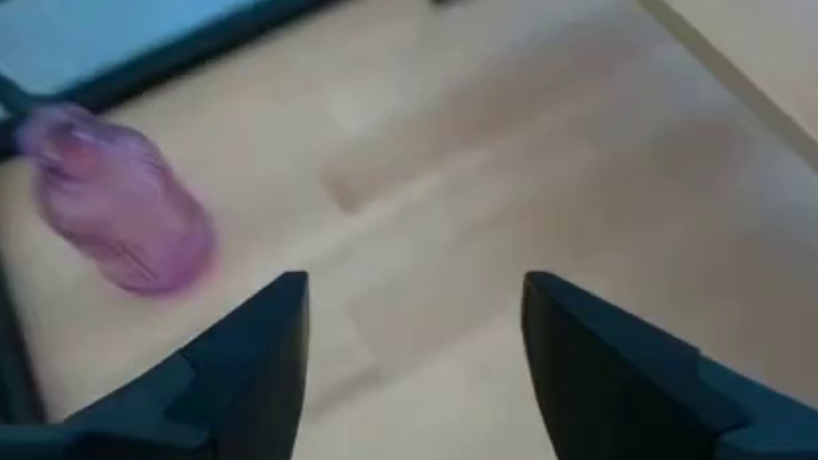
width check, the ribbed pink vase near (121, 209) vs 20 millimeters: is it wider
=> Yes.
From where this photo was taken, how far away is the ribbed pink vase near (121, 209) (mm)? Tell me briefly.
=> Somewhere near 290 millimeters.
